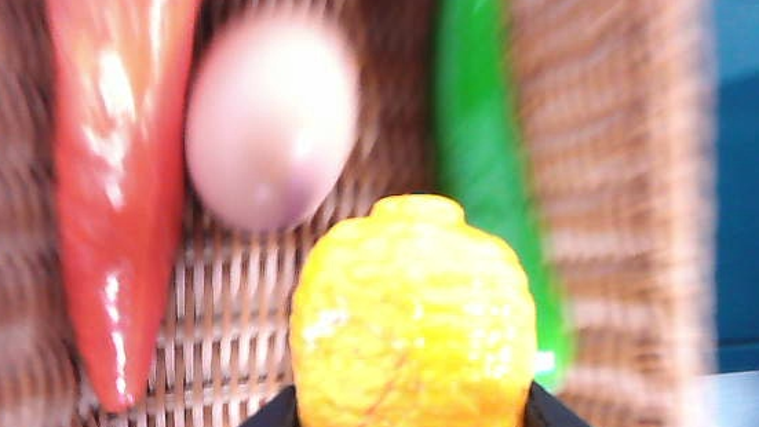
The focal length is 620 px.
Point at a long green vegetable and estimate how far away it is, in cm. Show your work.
Location: (492, 153)
Endpoints: (438, 164), (522, 151)
Span in pixels = √((522 − 438)² + (164 − 151)²) = 85 px
Actual span ≈ 2.5 cm
Distance = focal length × actual span ÷ span in pixels = 620 × 2.5 ÷ 85 = 18.2 cm
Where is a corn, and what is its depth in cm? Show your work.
Location: (408, 386)
Endpoints: (294, 383), (527, 395)
Span in pixels = √((527 − 294)² + (395 − 383)²) = 233 px
Actual span ≈ 3.8 cm
Distance = focal length × actual span ÷ span in pixels = 620 × 3.8 ÷ 233 = 10.1 cm
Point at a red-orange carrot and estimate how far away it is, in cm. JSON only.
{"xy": [115, 127], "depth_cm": 14.7}
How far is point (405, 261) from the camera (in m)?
0.097
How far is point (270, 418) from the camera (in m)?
0.105
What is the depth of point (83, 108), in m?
0.144
